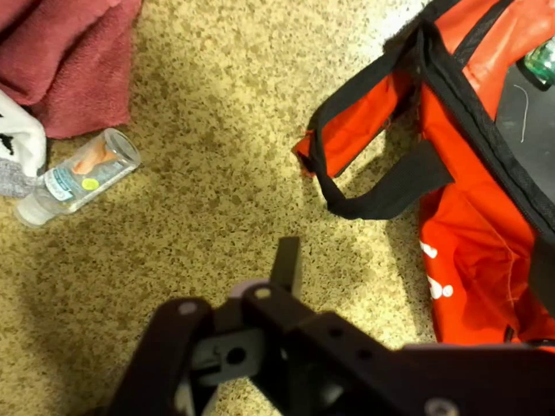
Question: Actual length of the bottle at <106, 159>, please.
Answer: about 10.0cm

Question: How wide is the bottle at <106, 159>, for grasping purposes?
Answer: about 3.3cm

